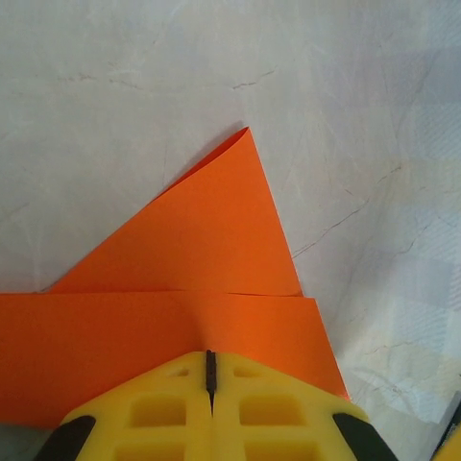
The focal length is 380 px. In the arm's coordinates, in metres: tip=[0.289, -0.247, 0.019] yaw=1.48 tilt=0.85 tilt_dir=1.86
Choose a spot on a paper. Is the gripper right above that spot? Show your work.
Paper: pixel (196, 276)
Where the gripper would land: (201, 369)
Gap right in the image ≈ -0.002 m
Gap up in the image ≈ 0.025 m
Image right, in the arm's axes = (cos(yaw), sin(yaw)) = (cos(1.48), sin(1.48)) = (0.091, 0.996)
Image up, in the arm's axes = (-sin(yaw), cos(yaw)) = (-0.996, 0.091)
Move = gap right × image right + gap up × image up = -0.002 × (0.091, 0.996) + 0.025 × (-0.996, 0.091) = (-0.025, 0.000) m
Target = tip + move = (0.289, -0.247) + (-0.025, 0.000) = (0.264, -0.247) m
Length of the move = √((-0.025)² + 0.000²) = 0.025 m
Lined up (within 0.02 m)? 0.025 ≥ 0.02, so no
